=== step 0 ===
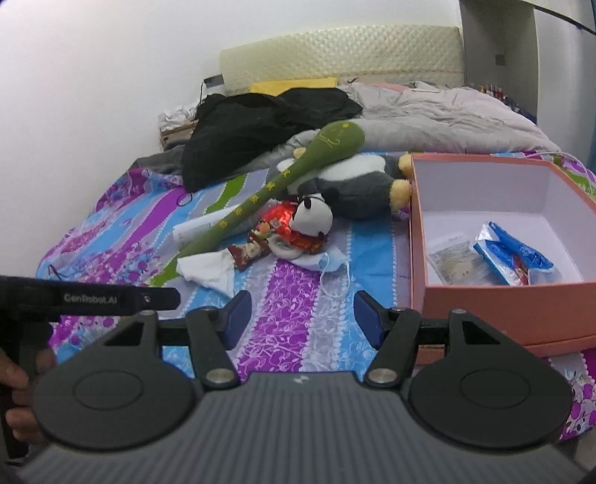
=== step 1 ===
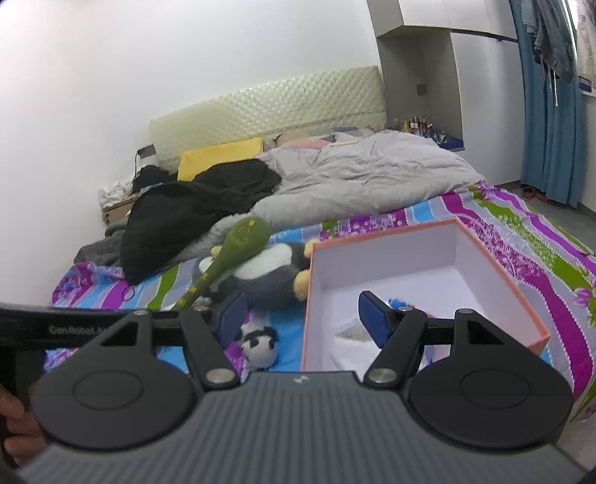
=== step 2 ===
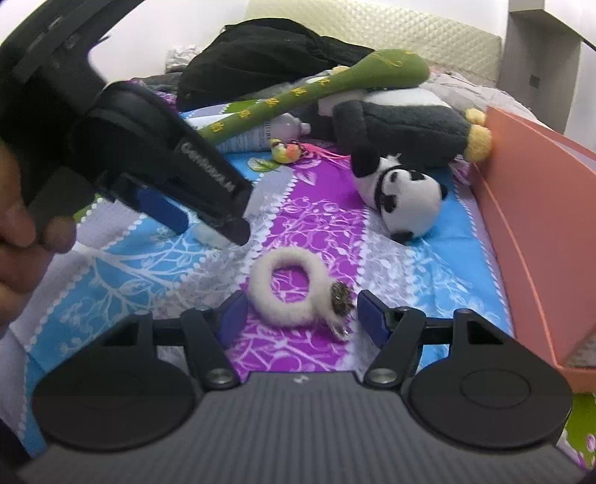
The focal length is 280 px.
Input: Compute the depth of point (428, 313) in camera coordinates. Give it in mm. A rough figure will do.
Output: 152 mm
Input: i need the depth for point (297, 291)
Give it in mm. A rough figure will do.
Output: 171 mm
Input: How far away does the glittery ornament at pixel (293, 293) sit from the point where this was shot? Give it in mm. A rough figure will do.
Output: 170 mm
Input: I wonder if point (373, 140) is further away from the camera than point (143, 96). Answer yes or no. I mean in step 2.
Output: yes
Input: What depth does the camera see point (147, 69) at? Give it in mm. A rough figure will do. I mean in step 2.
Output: 1343 mm
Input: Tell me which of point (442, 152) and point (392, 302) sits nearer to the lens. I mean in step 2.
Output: point (392, 302)
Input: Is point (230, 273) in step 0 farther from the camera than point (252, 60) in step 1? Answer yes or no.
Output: no
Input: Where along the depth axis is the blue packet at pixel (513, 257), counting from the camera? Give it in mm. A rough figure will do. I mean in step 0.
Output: 305 mm
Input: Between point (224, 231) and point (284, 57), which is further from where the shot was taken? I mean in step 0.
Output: point (284, 57)
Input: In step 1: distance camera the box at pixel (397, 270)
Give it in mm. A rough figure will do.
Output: 556 mm
